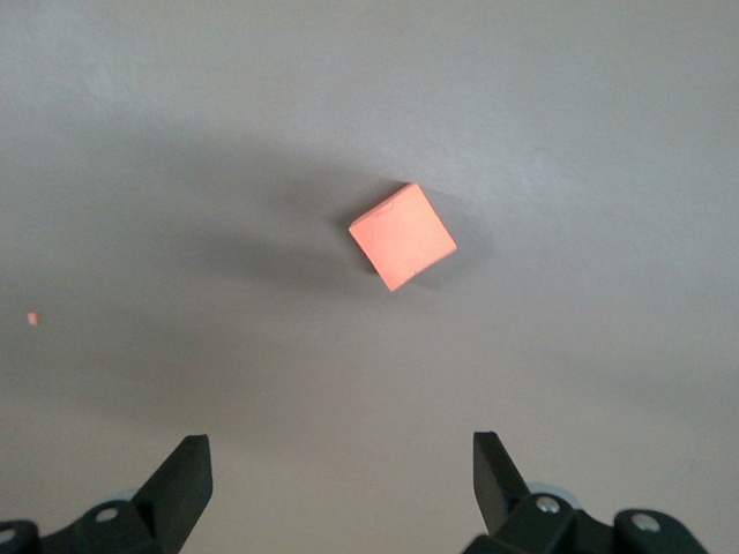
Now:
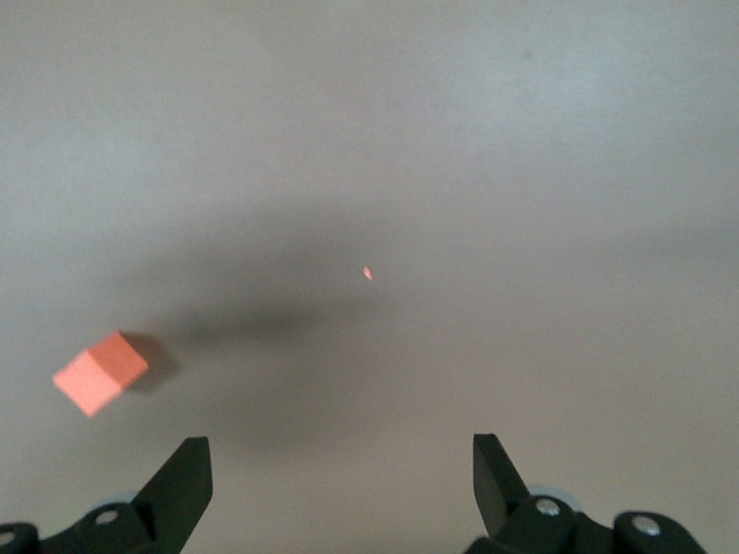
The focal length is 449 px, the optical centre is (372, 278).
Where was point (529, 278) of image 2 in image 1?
[209, 393]
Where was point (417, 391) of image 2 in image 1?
[56, 467]
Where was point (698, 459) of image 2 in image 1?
out of view
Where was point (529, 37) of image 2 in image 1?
[275, 142]
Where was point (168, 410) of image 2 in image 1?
out of view
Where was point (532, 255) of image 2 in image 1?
[219, 371]
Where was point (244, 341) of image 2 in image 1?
out of view
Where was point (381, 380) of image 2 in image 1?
[18, 440]
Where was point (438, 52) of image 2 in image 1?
[174, 114]
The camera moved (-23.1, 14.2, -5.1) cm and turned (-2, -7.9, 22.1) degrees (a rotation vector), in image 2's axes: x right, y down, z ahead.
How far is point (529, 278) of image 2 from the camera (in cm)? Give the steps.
In image 1: (209, 393)
Lens distortion: small
With the camera's turn undone = (209, 393) rotated by (2, 7.9, -22.1) degrees = (325, 412)
Disparity in x = 325 - 529 = -204 px
Pixels from centre = 325 - 372 = -47 px
Depth = (focal length * move right - pixels from centre * move ahead) / disparity = (449 * (-23.1) - (-47) * (-5.1)) / (-204) = (-10371.9 - 239.7) / (-204) = -10611.6 / (-204) = 52.0 cm
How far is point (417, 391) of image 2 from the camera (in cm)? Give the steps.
In image 1: (56, 467)
Lens distortion: small
With the camera's turn undone = (56, 467) rotated by (2, 7.9, -22.1) degrees = (224, 521)
Disparity in x = 224 - 417 = -193 px
Pixels from centre = 224 - 372 = -148 px
Depth = (focal length * move right - pixels from centre * move ahead) / disparity = (449 * (-23.1) - (-148) * (-5.1)) / (-193) = (-10371.9 - 754.8) / (-193) = -11126.7 / (-193) = 57.7 cm
